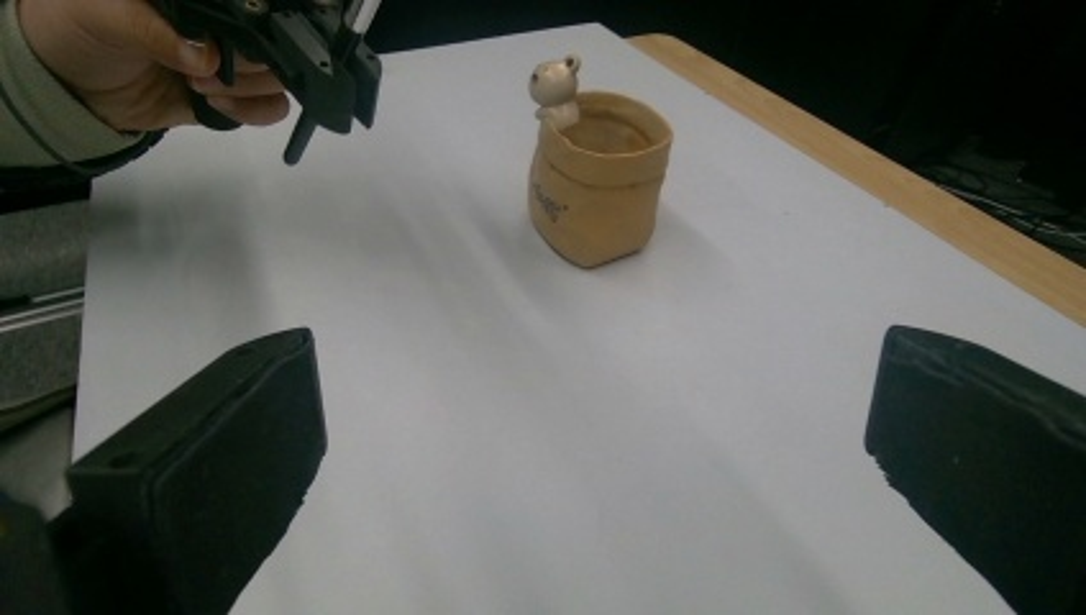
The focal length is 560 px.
Would you mind estimating how wide the little tan pot at pixel [600, 160] is (mm)?
Answer:
The little tan pot at pixel [600, 160]: about 75 mm.
How far does the little tan pot at pixel [600, 160] extend at its longest (mm)?
Answer:
About 107 mm, I think.
